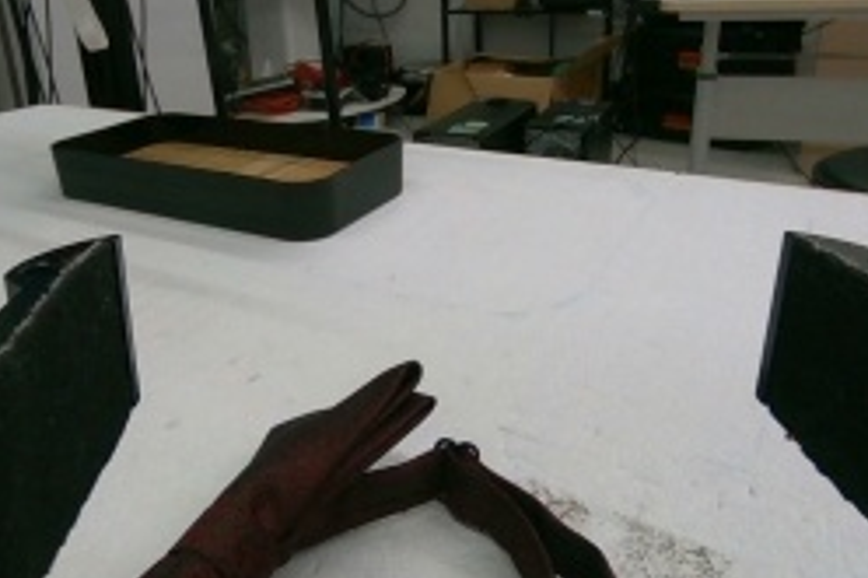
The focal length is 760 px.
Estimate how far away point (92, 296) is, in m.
0.091
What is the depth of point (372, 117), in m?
3.083
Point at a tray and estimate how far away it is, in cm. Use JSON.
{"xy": [281, 183], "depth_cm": 35.7}
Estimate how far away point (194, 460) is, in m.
0.215
